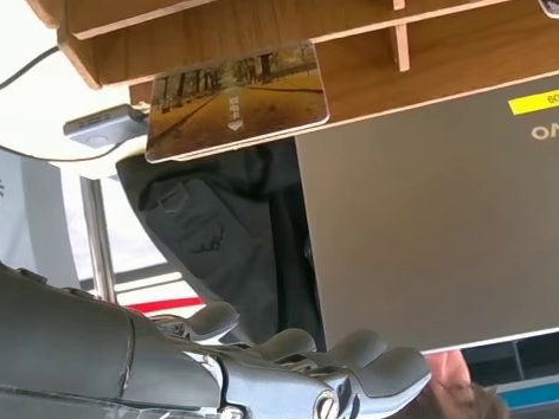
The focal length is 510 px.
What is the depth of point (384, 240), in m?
0.31
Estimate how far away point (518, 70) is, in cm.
17.7
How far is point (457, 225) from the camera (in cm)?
30.4
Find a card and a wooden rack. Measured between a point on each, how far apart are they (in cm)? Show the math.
Card: at (229, 104), depth ~ 15.3 cm
Wooden rack: at (410, 1), depth ~ 15.7 cm
Offset across the image ~ 6.4 cm
Depth offset = 15.7 - 15.3 = 0.4 cm
Distance = sqrt(offset across the image**2 + depth offset**2) = sqrt(6.4**2 + 0.4**2) = 6.4 cm
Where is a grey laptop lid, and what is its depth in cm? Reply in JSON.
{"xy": [498, 231], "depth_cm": 29.7}
